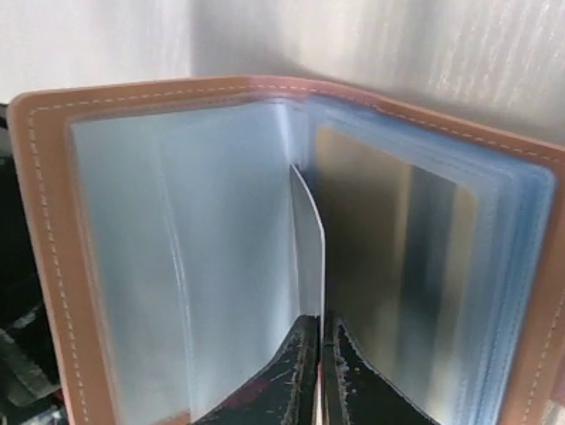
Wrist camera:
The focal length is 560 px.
farther target (the spot at pixel (463, 371), the spot at pixel (328, 24)): the spot at pixel (328, 24)
distance from camera to the spot at pixel (335, 33): 0.14 meters
depth at the spot at pixel (138, 98): 0.13 meters
the spot at pixel (384, 273) depth estimate: 0.14 meters
the spot at pixel (66, 319) depth from viewpoint: 0.13 meters
the spot at pixel (415, 121) depth (from camera): 0.13 meters
